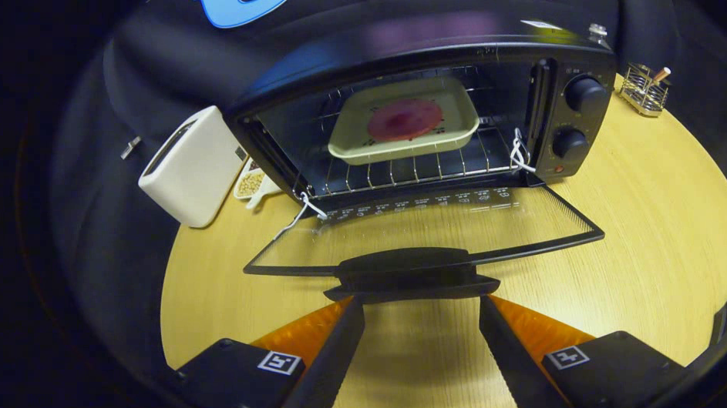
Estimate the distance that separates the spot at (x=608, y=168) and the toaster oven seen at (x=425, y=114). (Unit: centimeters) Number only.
25.6
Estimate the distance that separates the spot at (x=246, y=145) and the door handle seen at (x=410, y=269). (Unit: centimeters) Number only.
20.0
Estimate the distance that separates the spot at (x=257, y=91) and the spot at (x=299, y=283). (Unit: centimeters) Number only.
23.3
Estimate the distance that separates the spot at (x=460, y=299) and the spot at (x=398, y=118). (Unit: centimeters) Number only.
23.3
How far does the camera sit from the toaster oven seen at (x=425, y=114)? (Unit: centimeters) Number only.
26.5
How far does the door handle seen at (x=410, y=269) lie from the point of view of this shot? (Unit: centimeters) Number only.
16.6
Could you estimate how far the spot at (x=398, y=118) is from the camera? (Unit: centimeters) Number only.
27.7
